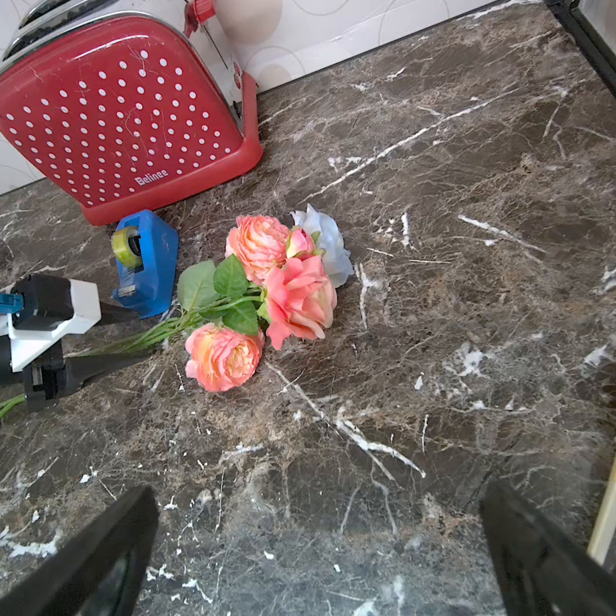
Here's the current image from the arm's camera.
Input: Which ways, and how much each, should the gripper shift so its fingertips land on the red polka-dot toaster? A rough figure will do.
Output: 21 centimeters left, 11 centimeters up, 35 centimeters forward
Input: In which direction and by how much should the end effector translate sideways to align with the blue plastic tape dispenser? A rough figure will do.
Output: 21 centimeters left
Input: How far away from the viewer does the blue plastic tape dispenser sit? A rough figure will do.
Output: approx. 41 centimeters
